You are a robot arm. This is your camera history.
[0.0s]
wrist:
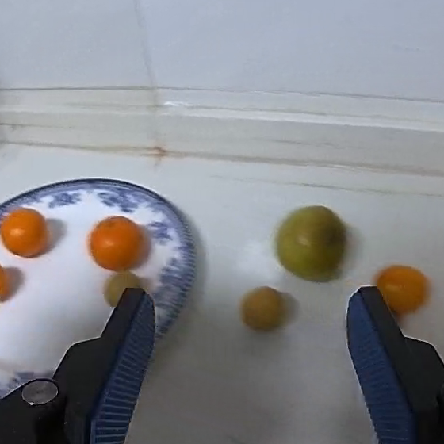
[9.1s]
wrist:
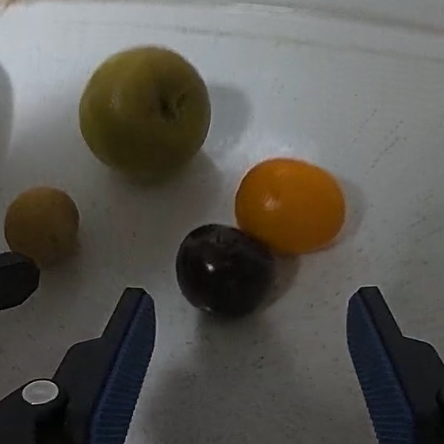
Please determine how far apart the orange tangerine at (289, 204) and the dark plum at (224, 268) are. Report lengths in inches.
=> That's roughly 1.1 inches.
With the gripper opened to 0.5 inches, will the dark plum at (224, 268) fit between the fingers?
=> No.
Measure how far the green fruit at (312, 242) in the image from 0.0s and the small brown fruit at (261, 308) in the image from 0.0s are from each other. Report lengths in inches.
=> My estimate is 2.0 inches.
